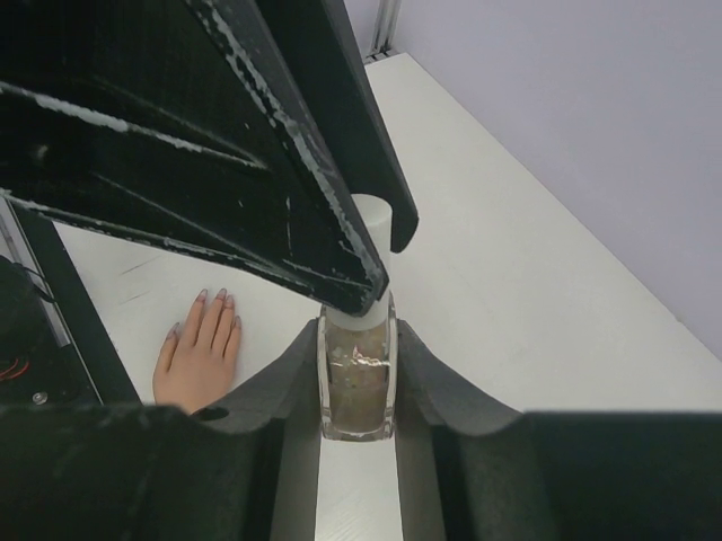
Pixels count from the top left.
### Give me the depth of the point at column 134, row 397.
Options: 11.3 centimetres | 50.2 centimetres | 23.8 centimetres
50.2 centimetres

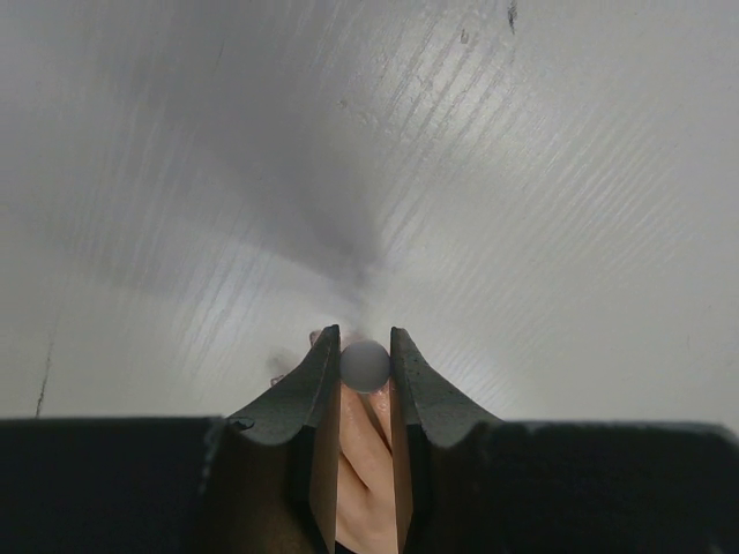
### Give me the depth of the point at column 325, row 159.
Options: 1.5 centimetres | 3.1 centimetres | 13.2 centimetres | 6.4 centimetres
13.2 centimetres

